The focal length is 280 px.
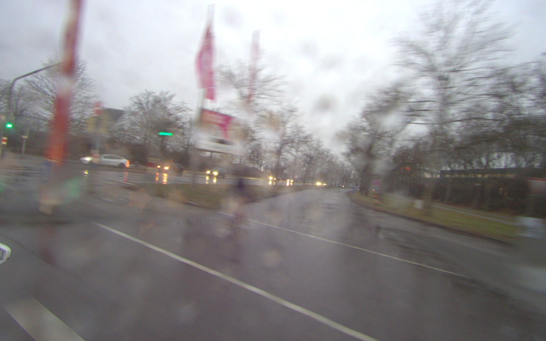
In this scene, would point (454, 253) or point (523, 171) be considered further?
point (523, 171)

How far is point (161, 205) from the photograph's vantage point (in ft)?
33.9

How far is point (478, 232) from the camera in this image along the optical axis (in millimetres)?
14687

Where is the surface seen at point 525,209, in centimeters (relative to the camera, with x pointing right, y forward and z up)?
(3058, 3420, -372)

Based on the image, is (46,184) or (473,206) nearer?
(46,184)

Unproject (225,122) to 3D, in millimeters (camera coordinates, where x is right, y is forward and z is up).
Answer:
(-2869, 16585, 3189)

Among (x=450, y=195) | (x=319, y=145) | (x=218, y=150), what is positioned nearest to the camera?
(x=218, y=150)

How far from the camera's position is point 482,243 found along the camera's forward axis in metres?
12.1

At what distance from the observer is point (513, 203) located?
3789 centimetres

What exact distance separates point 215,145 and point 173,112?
97.7ft

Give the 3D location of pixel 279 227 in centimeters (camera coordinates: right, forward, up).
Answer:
(17, 883, -150)

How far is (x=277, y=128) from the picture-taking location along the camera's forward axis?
37844 mm

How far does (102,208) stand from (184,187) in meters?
10.2

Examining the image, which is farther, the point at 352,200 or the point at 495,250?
the point at 352,200

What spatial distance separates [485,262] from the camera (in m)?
7.32

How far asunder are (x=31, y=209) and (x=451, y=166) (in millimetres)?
65240

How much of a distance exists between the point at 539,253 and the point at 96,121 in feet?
61.2

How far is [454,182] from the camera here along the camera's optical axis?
2282 inches

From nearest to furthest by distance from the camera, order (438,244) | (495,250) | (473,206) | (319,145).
1. (438,244)
2. (495,250)
3. (473,206)
4. (319,145)

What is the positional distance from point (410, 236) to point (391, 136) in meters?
26.0

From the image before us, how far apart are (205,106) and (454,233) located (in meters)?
16.8

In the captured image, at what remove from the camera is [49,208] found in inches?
251

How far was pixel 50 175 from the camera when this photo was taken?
6.28 meters
